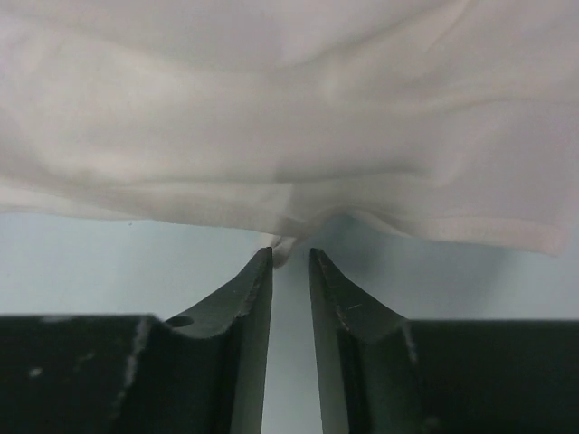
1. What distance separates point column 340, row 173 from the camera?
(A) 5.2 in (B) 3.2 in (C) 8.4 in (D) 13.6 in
(A)
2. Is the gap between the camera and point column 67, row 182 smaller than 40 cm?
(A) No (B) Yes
(B)
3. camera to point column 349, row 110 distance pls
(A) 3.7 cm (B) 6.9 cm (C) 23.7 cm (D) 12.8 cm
(D)
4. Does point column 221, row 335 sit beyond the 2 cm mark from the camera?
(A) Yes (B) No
(A)
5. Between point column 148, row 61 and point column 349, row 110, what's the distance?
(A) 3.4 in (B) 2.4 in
(A)
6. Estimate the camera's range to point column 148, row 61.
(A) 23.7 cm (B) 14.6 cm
(B)
